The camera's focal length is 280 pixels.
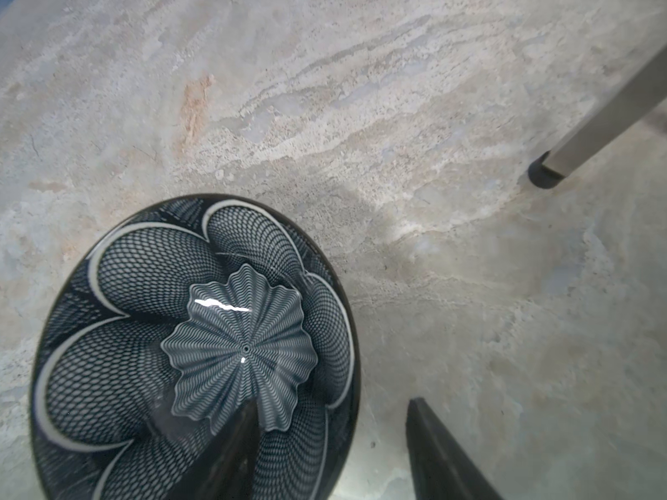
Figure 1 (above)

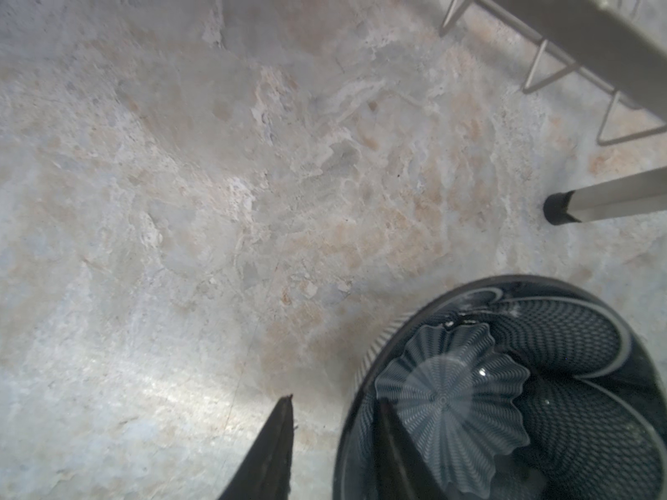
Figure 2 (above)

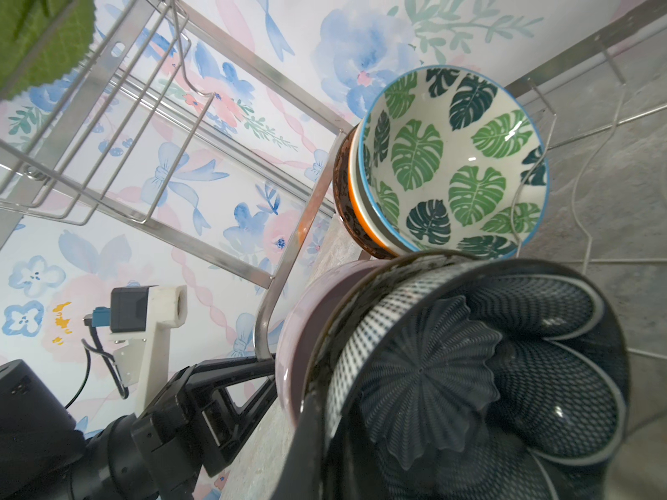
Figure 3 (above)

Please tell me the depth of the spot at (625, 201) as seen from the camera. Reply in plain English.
176 mm.
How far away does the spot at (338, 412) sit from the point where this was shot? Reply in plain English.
Close to 68 mm.
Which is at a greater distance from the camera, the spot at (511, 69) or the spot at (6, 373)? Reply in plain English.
The spot at (511, 69) sits farther back.
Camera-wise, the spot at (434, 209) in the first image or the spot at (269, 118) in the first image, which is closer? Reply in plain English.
The spot at (434, 209) in the first image is in front.
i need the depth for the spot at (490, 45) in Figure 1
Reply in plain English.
Around 167 mm.
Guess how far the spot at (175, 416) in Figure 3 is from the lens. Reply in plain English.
About 194 mm.
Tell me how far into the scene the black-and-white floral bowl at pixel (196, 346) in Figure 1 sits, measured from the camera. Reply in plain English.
136 mm or so.
